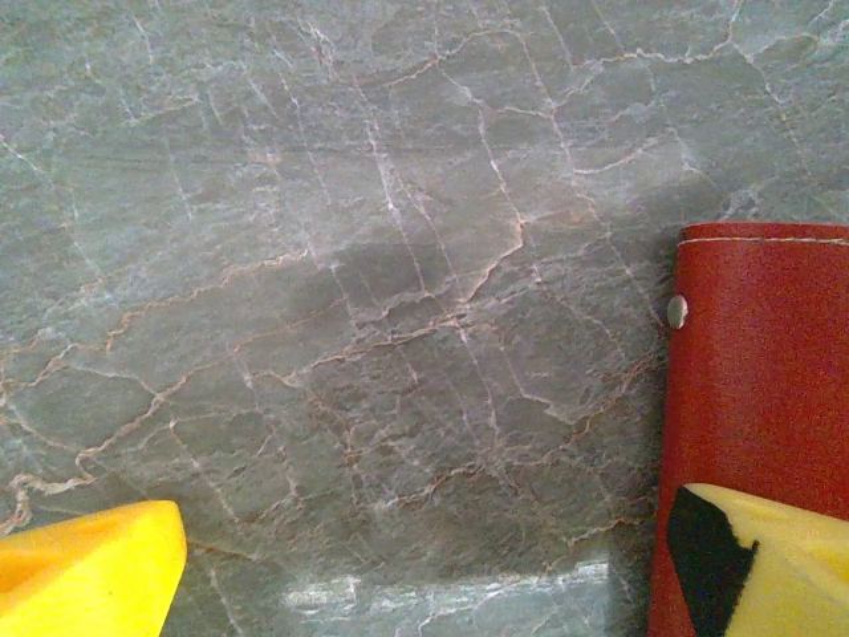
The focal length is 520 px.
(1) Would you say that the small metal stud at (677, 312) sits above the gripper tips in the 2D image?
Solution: Yes
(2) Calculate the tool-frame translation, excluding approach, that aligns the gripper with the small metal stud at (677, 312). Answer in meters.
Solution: Right: 0.05 m, up: 0.03 m
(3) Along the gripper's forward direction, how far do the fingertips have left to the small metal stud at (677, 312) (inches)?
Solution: 1 in
